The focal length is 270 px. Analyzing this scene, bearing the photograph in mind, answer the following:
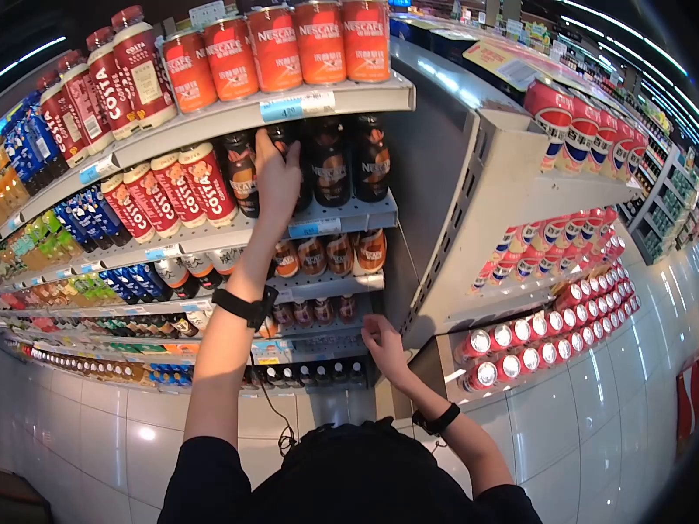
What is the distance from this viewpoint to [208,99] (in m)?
0.244

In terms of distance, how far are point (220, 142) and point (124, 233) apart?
0.280m

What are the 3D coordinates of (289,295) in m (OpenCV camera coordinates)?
(-0.133, 0.075, 0.584)

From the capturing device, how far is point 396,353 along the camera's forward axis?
0.440 m

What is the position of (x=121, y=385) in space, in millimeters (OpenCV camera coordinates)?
(-1454, 816, 1128)

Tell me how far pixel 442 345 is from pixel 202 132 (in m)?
0.714

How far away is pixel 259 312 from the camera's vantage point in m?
0.317

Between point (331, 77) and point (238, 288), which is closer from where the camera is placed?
point (331, 77)

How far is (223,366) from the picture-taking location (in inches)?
10.53

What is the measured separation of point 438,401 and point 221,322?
35.5 cm

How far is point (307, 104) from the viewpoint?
9.79 inches

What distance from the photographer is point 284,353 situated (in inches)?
39.48

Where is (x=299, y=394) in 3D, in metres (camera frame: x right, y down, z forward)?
(-0.261, 0.734, 1.343)

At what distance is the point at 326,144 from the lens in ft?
1.112

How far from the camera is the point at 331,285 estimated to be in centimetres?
59.5

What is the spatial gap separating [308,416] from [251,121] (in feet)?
4.825

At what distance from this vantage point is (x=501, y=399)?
1.330 meters

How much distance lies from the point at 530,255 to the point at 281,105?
512 mm

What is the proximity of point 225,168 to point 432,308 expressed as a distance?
42.2 cm
